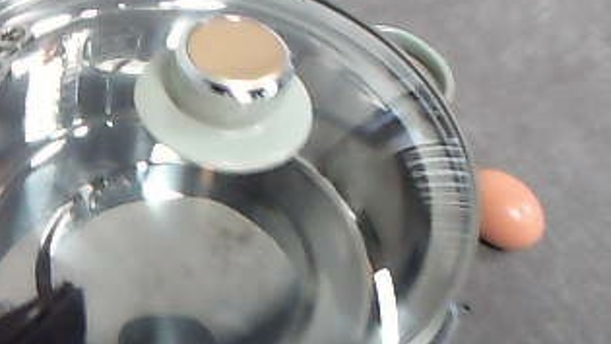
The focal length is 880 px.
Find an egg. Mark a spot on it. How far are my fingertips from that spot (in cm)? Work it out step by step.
Where the fingertips would meet: pixel (380, 307), depth: about 13.3 cm
Egg: pixel (511, 210), depth: about 54.3 cm
Forward = object depth - fingertip depth = 54.3 - 13.3 = 41.0 cm
Right of the fingertips: about 8.0 cm
Down from the fingertips: about 2.3 cm
Total distance = sqrt(forward^2 + right^2 + down^2) = sqrt(41.0^2 + 8.0^2 + 2.3^2) = 41.8 cm
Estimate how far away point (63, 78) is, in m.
0.41
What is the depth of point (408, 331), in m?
0.35
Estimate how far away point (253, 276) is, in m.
0.48
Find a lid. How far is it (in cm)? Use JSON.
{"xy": [183, 138], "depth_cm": 33.0}
